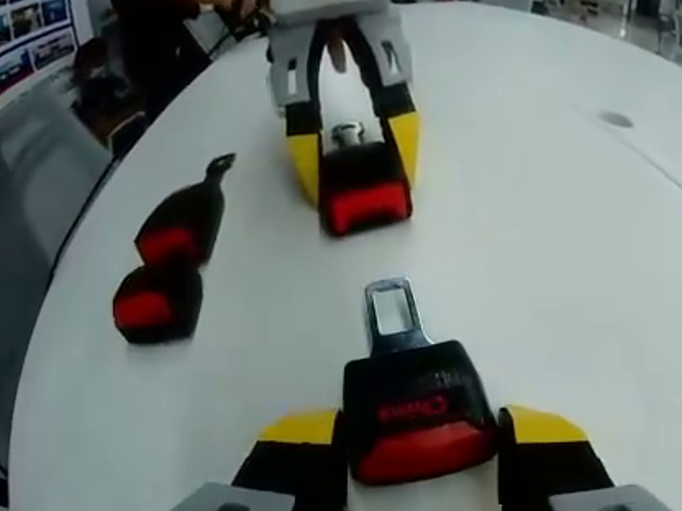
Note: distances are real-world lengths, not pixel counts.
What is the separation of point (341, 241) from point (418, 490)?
13.7cm

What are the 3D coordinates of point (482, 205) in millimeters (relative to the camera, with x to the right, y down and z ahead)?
(85, -31, 196)

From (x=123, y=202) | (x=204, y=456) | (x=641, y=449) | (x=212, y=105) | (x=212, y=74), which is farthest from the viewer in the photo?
(x=212, y=74)

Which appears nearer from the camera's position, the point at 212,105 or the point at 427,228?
the point at 427,228

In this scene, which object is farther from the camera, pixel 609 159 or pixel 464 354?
pixel 609 159

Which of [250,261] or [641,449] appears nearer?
[641,449]

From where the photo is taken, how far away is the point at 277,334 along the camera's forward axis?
6.41 inches

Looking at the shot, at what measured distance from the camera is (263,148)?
32.2 centimetres

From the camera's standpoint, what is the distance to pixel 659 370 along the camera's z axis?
0.313 ft

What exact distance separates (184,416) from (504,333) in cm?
15.2

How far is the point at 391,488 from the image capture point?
102 mm

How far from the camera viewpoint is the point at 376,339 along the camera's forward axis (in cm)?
14.3

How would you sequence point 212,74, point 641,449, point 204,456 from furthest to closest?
point 212,74
point 204,456
point 641,449

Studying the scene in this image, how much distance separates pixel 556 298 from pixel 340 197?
0.12m

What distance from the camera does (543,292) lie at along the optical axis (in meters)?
0.14

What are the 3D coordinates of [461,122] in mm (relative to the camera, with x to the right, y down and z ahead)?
(105, -123, 284)

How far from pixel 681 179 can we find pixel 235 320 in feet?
1.12

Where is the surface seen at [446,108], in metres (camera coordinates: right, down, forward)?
(0.099, -0.147, 0.310)

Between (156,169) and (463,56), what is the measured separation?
0.47 meters

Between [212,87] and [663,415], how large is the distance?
32.17 inches

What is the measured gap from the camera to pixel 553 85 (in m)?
0.34

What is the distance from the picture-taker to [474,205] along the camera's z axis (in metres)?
0.20

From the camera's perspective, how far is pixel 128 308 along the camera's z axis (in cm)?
16.1
